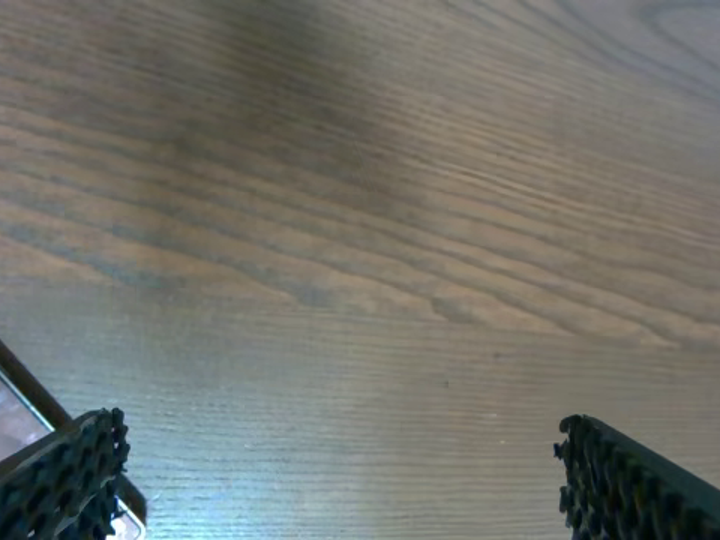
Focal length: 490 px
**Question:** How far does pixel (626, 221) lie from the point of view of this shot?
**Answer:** 13.6 inches.

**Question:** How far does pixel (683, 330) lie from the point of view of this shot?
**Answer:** 14.2 inches.

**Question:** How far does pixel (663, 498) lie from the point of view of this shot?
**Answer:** 2.6 inches.

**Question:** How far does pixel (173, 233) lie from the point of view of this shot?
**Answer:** 9.2 inches.

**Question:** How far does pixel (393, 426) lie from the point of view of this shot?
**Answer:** 10.6 inches.

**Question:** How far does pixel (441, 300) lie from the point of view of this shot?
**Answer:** 11.2 inches.

